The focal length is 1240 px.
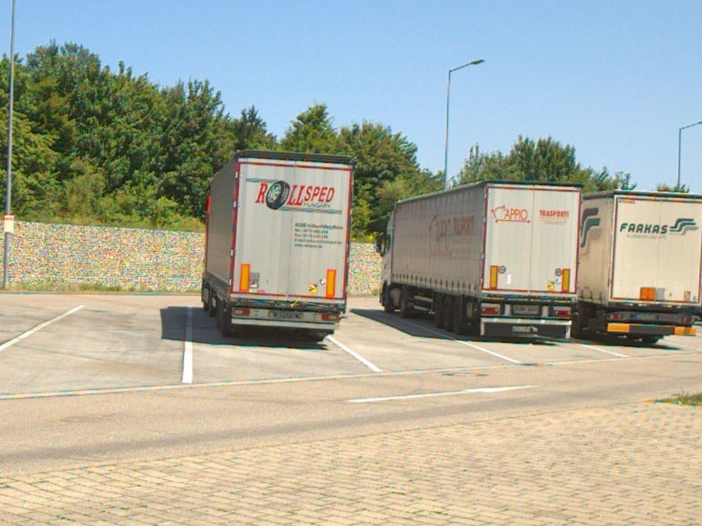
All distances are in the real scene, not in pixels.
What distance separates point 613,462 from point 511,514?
2768 mm

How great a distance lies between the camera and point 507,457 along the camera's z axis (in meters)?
10.3

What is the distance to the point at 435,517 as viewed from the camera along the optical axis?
7742mm

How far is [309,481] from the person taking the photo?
8.70 metres

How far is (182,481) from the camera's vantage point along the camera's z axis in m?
8.49

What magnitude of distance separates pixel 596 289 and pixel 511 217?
12.9ft

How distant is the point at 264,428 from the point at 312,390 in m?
5.21

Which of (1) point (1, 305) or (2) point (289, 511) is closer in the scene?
(2) point (289, 511)

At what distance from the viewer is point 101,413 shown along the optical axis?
13.8 meters

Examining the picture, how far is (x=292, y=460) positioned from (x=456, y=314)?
2630cm

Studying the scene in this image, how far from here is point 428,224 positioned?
40051 mm

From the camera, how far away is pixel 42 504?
24.0 ft

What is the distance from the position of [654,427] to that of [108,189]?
45.7 metres

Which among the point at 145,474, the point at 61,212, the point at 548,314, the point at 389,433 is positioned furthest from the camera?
the point at 61,212

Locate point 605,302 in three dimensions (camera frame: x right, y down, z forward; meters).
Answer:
(6.81, 1.02, 34.45)

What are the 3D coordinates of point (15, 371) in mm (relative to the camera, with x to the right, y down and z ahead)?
(-5204, 1601, 18927)

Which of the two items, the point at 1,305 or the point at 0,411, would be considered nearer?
the point at 0,411

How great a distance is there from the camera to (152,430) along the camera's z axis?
40.9 feet

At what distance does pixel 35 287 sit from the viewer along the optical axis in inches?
1905

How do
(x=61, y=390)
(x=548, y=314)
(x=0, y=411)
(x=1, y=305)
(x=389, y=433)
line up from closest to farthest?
(x=389, y=433)
(x=0, y=411)
(x=61, y=390)
(x=548, y=314)
(x=1, y=305)

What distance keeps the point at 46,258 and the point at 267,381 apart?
31709 millimetres

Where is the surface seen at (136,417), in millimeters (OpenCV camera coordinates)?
(-2367, 1630, 13568)

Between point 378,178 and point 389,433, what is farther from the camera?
point 378,178
